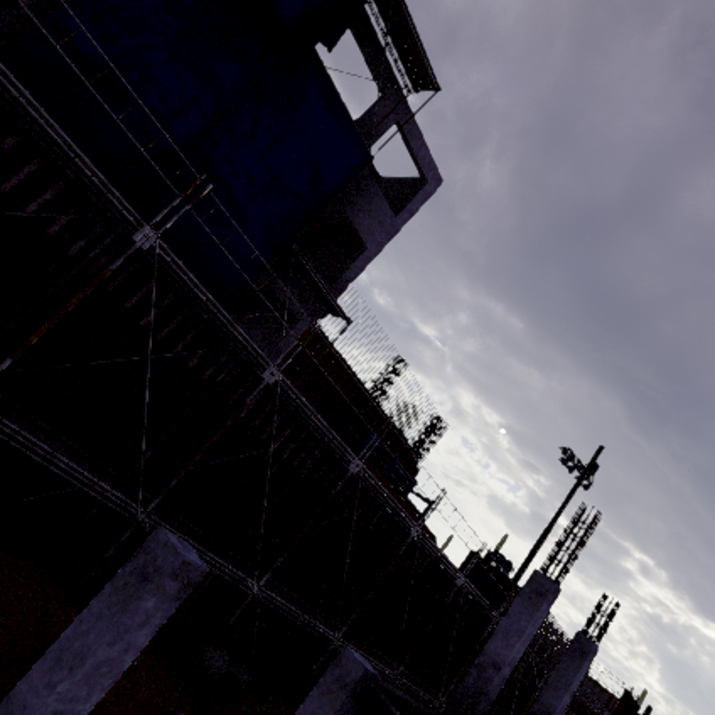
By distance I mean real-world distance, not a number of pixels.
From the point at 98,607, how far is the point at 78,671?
66cm

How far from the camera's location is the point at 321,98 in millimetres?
16033

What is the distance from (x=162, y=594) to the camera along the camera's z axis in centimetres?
660

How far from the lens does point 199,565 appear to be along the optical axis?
6828mm

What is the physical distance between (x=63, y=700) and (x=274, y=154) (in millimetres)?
13677

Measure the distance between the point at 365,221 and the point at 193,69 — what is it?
870 centimetres

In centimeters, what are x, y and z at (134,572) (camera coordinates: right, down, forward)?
(-274, 260, 667)

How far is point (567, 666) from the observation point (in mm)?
17061

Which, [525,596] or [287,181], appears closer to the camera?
[525,596]

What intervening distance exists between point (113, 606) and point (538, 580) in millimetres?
11057

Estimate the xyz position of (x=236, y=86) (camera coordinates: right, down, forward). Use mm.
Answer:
(-3315, -7437, 14352)

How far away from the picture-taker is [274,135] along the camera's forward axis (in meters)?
15.4

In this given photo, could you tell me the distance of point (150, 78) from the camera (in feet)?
42.5

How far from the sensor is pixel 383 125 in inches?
783

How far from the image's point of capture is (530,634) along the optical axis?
45.3 ft

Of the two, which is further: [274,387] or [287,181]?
[287,181]

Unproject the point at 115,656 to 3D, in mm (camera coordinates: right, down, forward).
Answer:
(-2845, 3482, 6435)

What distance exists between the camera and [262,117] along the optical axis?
15031 mm

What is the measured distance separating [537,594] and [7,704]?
38.1ft

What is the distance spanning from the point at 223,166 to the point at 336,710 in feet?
42.5
